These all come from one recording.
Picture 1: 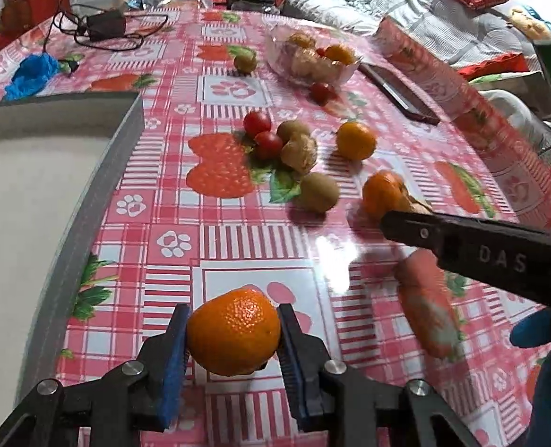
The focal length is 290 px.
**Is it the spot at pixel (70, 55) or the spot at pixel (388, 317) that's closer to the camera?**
The spot at pixel (388, 317).

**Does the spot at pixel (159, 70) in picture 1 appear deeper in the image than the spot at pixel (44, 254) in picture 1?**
Yes.

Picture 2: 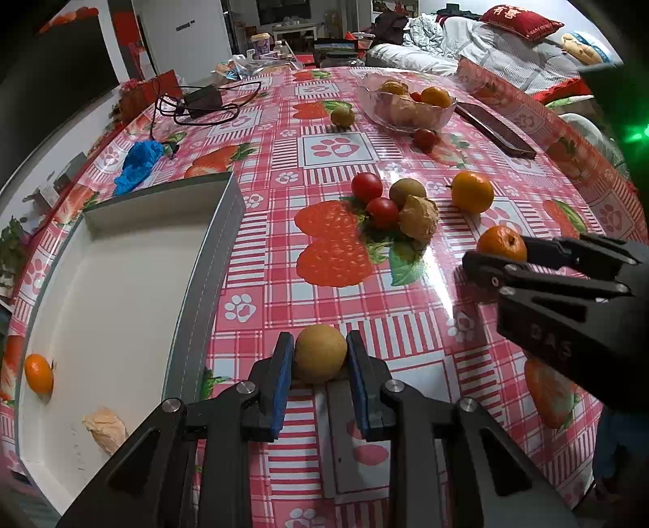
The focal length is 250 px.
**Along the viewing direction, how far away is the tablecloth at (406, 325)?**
127 millimetres.

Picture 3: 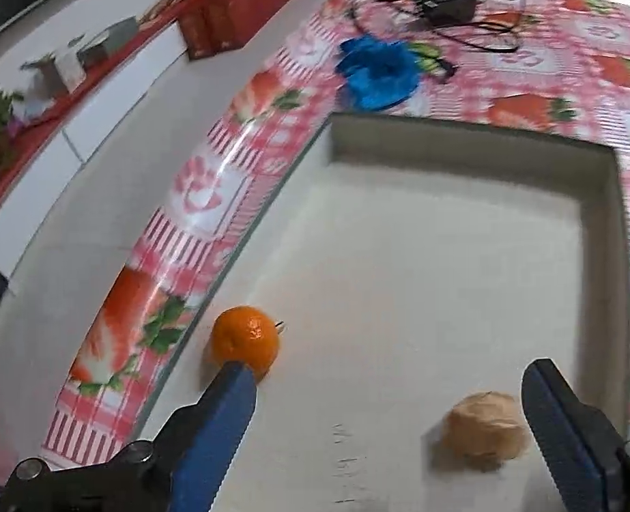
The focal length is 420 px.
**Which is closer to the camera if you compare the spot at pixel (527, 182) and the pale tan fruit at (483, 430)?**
The pale tan fruit at (483, 430).

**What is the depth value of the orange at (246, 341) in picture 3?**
195 millimetres.

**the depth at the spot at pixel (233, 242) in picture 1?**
166 millimetres.

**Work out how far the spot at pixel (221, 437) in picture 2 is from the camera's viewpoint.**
53 millimetres.

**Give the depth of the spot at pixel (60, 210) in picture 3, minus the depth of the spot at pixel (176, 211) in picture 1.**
1200 millimetres.

